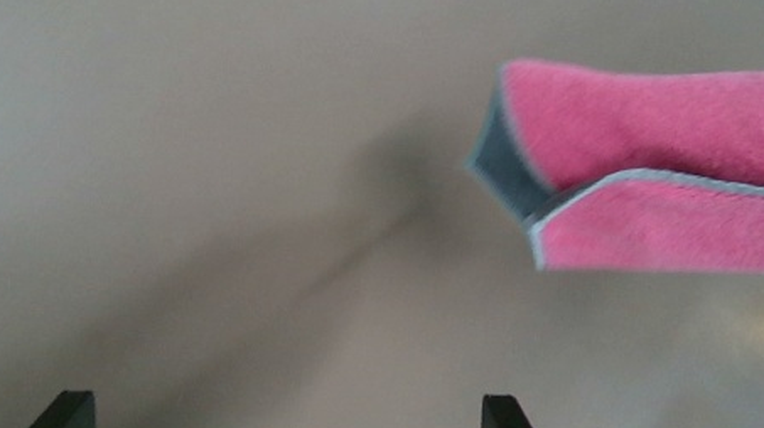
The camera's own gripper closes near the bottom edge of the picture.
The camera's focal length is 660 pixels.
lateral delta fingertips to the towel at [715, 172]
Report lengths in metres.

right 0.176

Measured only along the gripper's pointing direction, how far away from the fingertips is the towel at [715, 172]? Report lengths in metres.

0.122

